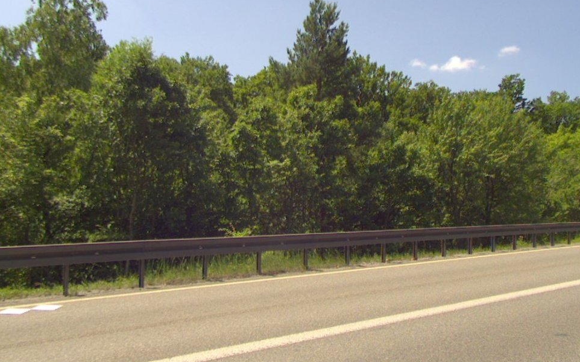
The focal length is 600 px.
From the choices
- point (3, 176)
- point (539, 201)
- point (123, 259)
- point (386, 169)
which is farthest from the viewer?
point (539, 201)

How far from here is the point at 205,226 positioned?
22676 millimetres

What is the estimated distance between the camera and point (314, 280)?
10.7 m

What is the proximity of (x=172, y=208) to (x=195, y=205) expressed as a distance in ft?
2.87

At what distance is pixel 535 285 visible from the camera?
10.7 m

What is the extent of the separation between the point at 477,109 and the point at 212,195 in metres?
16.0

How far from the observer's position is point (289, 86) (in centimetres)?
2714

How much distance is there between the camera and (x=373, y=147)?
104 feet

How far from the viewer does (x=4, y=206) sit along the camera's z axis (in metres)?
19.6

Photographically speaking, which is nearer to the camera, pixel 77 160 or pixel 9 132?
pixel 9 132

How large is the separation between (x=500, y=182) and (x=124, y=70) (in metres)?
21.3

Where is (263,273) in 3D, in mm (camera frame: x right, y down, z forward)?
(-545, 1813, 12043)

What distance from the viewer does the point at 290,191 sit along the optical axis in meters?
21.6

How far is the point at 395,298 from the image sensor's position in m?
8.92

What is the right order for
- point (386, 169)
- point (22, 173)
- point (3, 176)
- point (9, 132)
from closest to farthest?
point (3, 176) < point (22, 173) < point (9, 132) < point (386, 169)

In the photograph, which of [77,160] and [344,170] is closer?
[77,160]

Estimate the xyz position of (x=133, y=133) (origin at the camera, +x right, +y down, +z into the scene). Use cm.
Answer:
(-450, -131, 1711)

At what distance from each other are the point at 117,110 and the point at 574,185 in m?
31.7

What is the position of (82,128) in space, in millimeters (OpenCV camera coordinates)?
(-6650, -1622, 19056)

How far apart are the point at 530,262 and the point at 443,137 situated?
1405 centimetres

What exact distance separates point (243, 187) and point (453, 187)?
38.5ft

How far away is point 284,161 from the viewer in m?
20.8

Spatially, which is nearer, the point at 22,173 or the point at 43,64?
the point at 22,173
